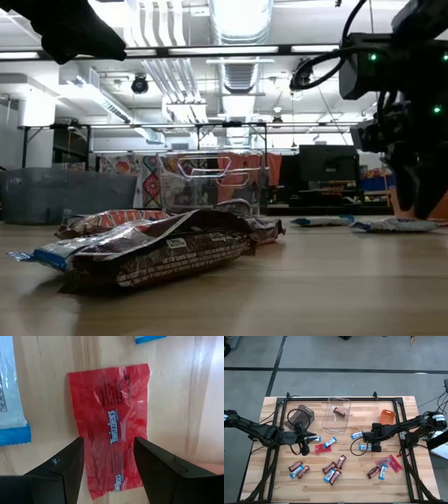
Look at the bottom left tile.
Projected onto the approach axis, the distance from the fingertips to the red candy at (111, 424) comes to 0.012 meters.
